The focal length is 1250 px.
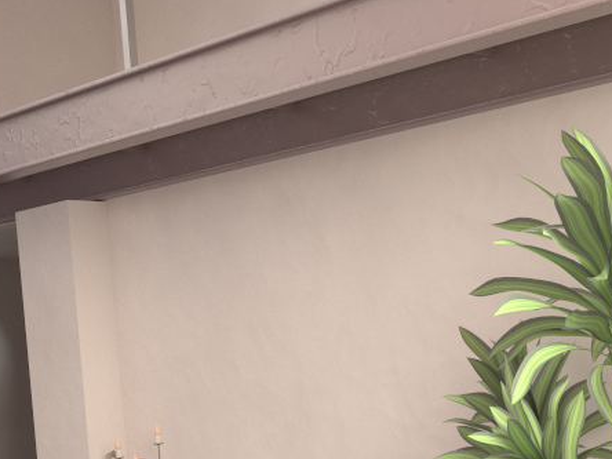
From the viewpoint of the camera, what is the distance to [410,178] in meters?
4.11

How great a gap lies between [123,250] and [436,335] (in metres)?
1.71

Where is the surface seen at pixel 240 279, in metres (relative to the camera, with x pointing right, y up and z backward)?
(-0.24, -0.19, -4.70)

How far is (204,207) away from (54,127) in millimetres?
750

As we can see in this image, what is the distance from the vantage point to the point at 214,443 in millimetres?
4807

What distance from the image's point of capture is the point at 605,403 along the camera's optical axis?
265 cm

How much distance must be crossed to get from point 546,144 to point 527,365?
1.08 metres

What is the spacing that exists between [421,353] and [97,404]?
1.69 metres

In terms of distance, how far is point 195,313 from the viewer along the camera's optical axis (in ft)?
16.1

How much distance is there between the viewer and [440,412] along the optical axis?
3.99 m

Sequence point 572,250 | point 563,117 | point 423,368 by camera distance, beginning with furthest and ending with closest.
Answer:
point 423,368
point 563,117
point 572,250

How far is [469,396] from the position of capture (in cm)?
322

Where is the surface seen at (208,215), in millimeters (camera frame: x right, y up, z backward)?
(-367, 43, -4841)

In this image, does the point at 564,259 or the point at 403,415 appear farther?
the point at 403,415

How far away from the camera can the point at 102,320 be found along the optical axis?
17.2 feet

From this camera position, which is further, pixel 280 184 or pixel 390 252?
pixel 280 184

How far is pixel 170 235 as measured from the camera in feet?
16.4

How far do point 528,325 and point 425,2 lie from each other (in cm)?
83

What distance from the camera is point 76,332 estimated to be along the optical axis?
16.9 feet

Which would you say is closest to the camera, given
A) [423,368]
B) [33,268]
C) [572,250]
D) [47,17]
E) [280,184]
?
[572,250]

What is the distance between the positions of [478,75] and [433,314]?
0.75m

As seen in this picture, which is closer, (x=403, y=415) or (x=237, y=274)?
(x=403, y=415)

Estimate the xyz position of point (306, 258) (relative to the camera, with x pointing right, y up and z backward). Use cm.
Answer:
(0, -11, -445)
